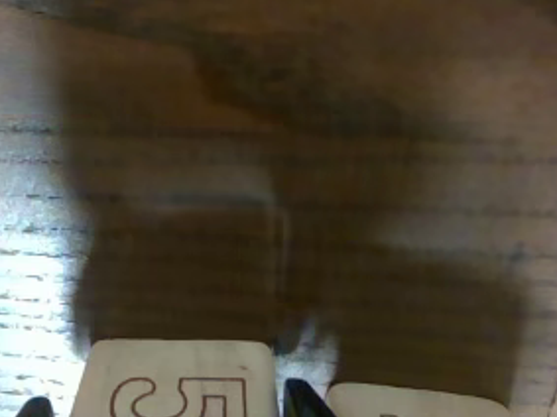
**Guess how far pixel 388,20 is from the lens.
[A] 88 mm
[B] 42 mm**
[A] 88 mm

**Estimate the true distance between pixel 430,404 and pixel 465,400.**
7 mm.

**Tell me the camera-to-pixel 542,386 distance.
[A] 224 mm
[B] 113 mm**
[B] 113 mm

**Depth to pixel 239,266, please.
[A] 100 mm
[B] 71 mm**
[A] 100 mm

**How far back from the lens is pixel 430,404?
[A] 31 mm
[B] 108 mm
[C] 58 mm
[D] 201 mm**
[B] 108 mm

